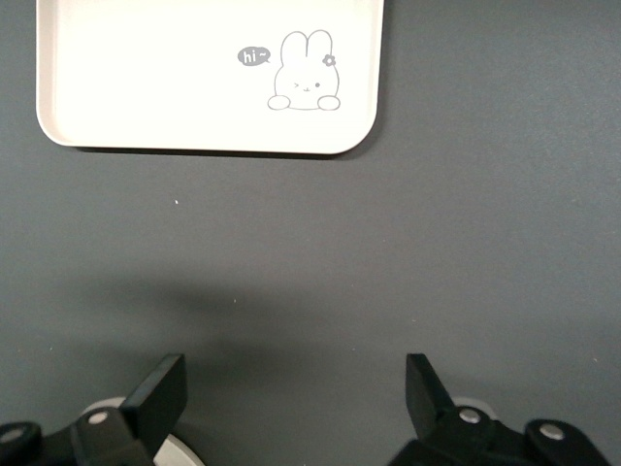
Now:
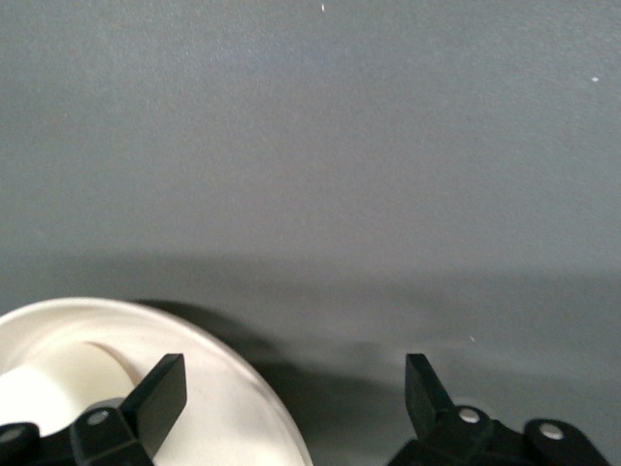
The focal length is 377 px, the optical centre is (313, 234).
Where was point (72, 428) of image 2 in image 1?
on the gripper
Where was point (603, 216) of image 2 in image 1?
[362, 410]
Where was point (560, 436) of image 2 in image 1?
on the gripper
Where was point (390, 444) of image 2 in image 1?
out of view
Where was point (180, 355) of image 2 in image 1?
on the gripper
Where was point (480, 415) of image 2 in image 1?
on the gripper
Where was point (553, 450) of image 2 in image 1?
on the gripper
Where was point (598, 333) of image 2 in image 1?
out of view
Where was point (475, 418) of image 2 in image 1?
on the gripper
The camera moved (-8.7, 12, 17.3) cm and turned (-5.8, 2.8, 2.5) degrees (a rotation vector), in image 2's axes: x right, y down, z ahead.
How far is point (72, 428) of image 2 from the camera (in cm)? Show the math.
Same point in image 1: it moves with the camera, so can't triangulate
Depth by eye ≈ 10.4 cm
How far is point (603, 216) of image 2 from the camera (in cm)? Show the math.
Same point in image 1: (362, 410)
Lens distortion: small
Corrected for the turn = (362, 410) rotated by (5.8, -2.8, -2.5) degrees = (348, 363)
Parallax in x = 348 - 603 = -255 px
Pixels from centre = 348 - 313 = 35 px
Depth = (focal length * move right - pixels from centre * move ahead) / parallax = (377 * (-8.7) - 35 * 17.3) / (-255) = (-3279.9 - 605.5) / (-255) = -3885.4 / (-255) = 15.2 cm
